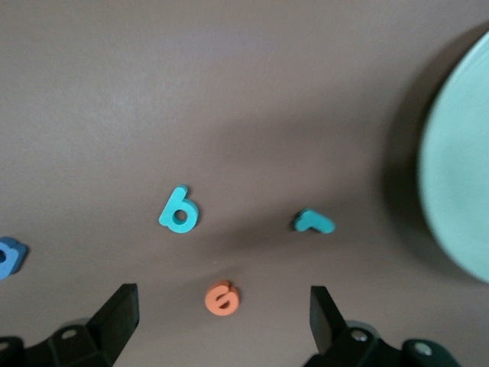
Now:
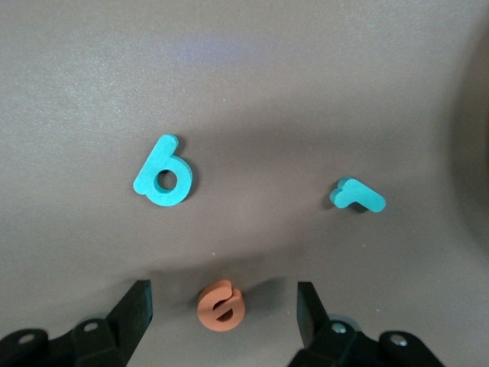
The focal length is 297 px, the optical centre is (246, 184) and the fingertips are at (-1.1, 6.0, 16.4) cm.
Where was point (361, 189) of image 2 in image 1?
[316, 218]
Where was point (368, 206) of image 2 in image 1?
[322, 228]
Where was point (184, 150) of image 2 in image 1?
[192, 194]
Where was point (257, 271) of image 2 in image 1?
[246, 274]
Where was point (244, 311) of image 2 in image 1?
[238, 302]
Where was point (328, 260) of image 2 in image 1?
[296, 266]
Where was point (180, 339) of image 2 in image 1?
[194, 319]
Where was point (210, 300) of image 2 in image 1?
[214, 294]
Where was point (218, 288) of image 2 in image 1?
[219, 286]
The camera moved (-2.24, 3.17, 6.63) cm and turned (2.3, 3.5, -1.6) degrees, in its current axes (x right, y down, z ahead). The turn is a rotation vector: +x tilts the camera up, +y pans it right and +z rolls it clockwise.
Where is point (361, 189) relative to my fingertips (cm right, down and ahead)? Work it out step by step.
In image 1: (316, 218)
Lens distortion: small
Corrected for the turn = (316, 218) rotated by (-2.3, -3.5, 1.6) degrees = (296, 231)
Parallax in x = 296 − 361 = -65 px
Pixels from centre = 296 − 246 = 50 px
Depth = (focal length × move right − pixels from centre × move ahead) / parallax = (297 × (-2.24) − 50 × 6.63) / (-65) = (-665.28 − 331.5) / (-65) = -996.78 / (-65) = 15.3 cm
Right of the camera = (x − centre x) × depth / focal length = (361 − 246) × 15.3 / 297 = 5.9 cm
Down from the camera = (y − centre y) × depth / focal length = (189 − 184) × 15.3 / 297 = 0.3 cm
Offset = (right, down, depth) − fingertips = (5.9, 0.3, 15.3) − (-1.1, 6.0, 16.4) = (7.0, -5.7, -1.1) cm
Between the fingers? no
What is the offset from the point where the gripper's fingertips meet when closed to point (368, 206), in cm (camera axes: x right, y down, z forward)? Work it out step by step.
In image 1: (322, 228)
Lens distortion: small
Corrected for the turn = (322, 228) rotated by (-2.3, -3.5, 1.6) degrees = (302, 241)
Parallax in x = 302 − 368 = -66 px
Pixels from centre = 302 − 246 = 56 px
Depth = (focal length × move right − pixels from centre × move ahead) / parallax = (297 × (-2.24) − 56 × 6.63) / (-66) = (-665.28 − 371.28) / (-66) = -1036.56 / (-66) = 15.7 cm
Right of the camera = (x − centre x) × depth / focal length = (368 − 246) × 15.7 / 297 = 6.4 cm
Down from the camera = (y − centre y) × depth / focal length = (206 − 184) × 15.7 / 297 = 1.2 cm
Offset = (right, down, depth) − fingertips = (6.4, 1.2, 15.7) − (-1.1, 6.0, 16.4) = (7.5, -4.8, -0.7) cm
Between the fingers? no
